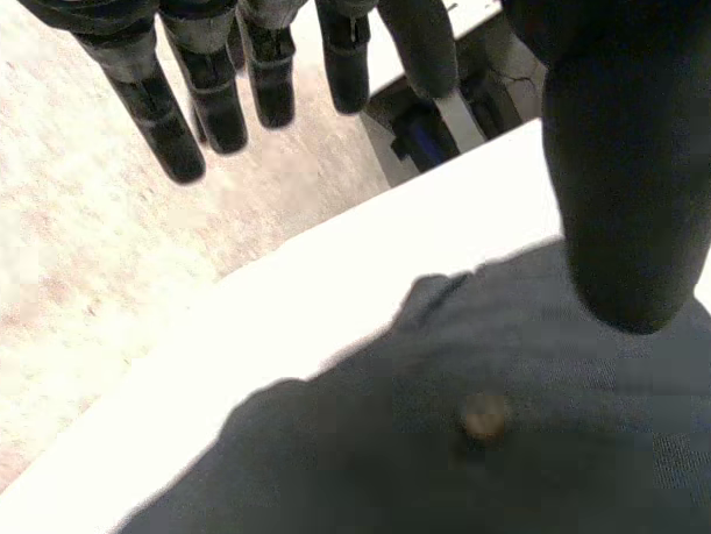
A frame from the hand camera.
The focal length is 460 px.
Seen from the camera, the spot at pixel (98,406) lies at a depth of 62cm.
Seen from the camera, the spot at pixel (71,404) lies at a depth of 61cm.
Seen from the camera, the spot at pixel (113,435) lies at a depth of 46cm.
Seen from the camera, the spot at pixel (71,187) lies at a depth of 71cm.
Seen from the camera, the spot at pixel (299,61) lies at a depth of 140cm.
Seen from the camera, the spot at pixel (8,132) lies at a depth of 66cm.
